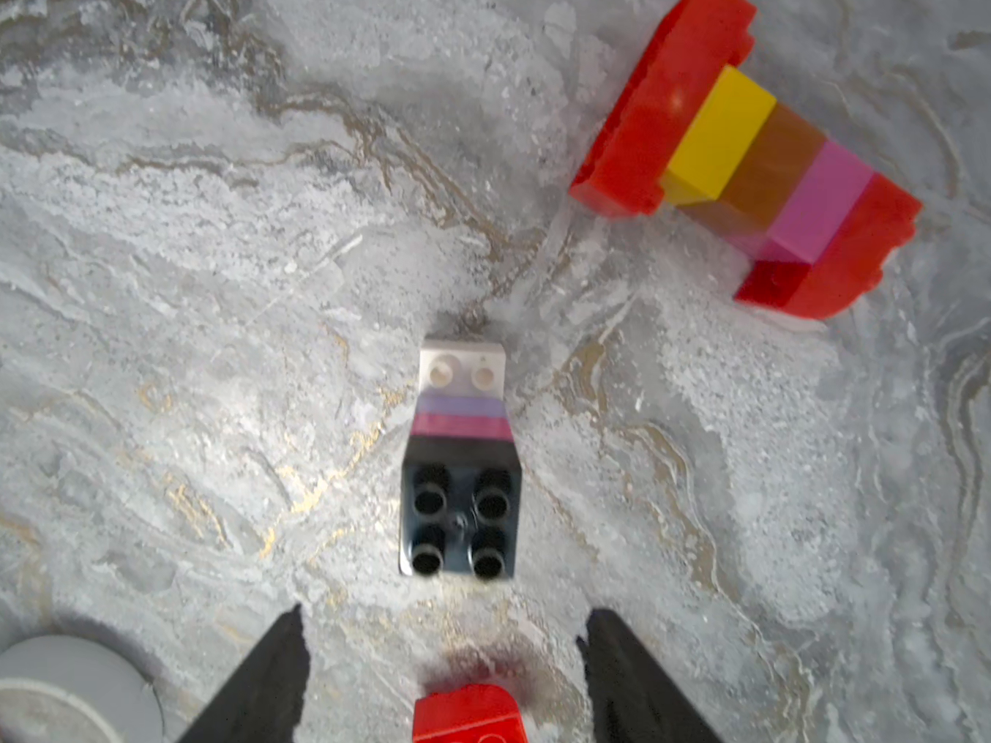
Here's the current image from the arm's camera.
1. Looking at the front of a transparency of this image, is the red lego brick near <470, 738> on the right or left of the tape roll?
Right
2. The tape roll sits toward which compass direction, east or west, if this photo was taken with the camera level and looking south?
East
